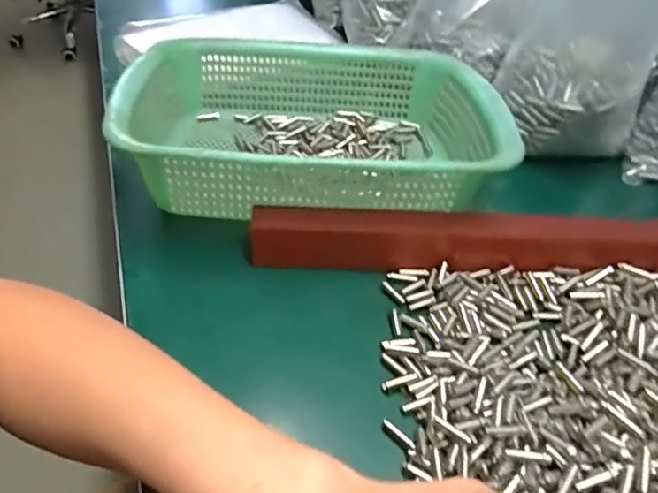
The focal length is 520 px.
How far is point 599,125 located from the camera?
0.472 meters

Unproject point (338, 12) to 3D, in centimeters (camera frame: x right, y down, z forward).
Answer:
(1.2, -31.9, 70.7)

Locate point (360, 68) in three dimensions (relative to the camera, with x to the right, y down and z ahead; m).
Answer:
(0.030, -0.174, 0.509)

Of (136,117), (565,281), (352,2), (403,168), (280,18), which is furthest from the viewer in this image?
(280,18)

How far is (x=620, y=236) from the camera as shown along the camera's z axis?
384 mm

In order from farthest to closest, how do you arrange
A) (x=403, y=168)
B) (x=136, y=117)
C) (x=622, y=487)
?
(x=136, y=117) > (x=403, y=168) > (x=622, y=487)

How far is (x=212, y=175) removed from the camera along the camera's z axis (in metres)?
0.352

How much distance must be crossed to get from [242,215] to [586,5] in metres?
0.342

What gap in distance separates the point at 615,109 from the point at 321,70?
0.859 ft

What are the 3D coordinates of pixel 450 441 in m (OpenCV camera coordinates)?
(0.065, 0.105, 0.283)

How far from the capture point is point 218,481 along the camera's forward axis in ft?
0.641

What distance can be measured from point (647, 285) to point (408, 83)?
275mm

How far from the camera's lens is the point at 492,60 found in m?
0.523

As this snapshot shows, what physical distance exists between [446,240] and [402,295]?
0.051 metres

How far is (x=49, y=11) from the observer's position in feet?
7.481

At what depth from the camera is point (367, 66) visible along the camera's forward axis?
0.508 metres

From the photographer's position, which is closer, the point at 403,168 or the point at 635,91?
the point at 403,168

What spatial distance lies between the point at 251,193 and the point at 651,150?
0.374m

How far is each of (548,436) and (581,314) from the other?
0.112 metres

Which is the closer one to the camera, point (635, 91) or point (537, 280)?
point (537, 280)

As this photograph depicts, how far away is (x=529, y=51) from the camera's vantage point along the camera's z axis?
477mm

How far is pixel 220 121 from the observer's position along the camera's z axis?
50.8cm
